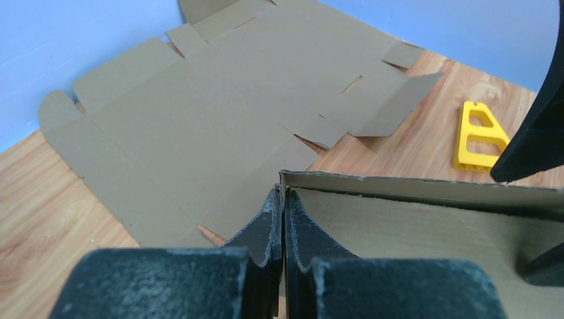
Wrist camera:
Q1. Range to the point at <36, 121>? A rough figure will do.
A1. It's roughly 42 centimetres from the lens.

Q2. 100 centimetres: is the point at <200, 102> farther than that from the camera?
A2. Nope

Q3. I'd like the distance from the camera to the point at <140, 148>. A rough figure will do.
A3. Its depth is about 40 centimetres.

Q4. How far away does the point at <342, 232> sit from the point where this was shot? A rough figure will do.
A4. The depth is 18 centimetres.

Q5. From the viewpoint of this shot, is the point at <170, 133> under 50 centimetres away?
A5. Yep

